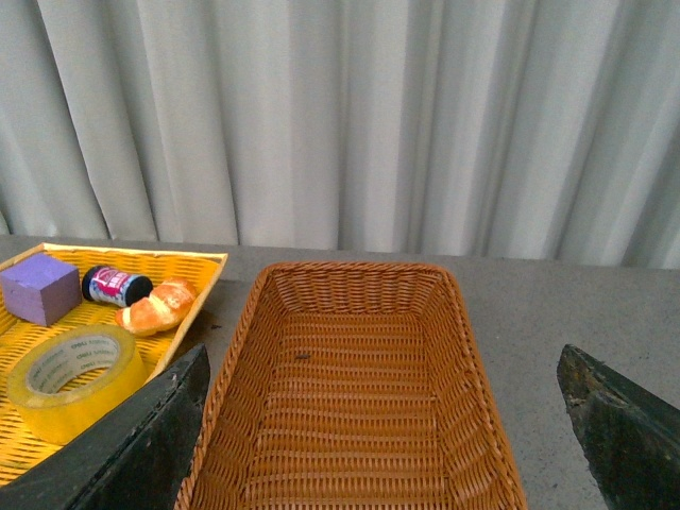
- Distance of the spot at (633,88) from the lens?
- 58.2 centimetres.
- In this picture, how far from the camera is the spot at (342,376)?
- 45.5 centimetres.
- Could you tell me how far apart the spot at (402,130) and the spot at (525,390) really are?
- 38.1 centimetres.
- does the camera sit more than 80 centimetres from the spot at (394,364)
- No.
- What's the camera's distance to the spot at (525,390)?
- 45.5 centimetres.
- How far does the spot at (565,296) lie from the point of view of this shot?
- 61.0 centimetres.
